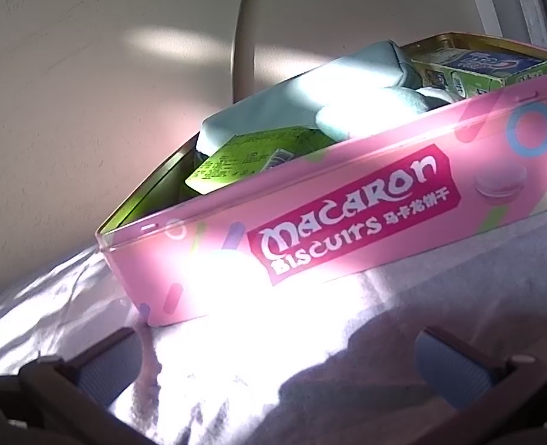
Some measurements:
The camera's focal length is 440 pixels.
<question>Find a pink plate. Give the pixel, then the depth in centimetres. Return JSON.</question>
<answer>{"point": null, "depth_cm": null}</answer>
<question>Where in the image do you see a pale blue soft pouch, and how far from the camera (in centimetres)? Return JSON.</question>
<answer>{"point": [303, 90], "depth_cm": 38.9}</answer>
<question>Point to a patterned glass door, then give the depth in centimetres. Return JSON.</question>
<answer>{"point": null, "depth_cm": null}</answer>
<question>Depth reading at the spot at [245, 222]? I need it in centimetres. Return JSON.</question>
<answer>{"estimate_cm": 22.5}</answer>
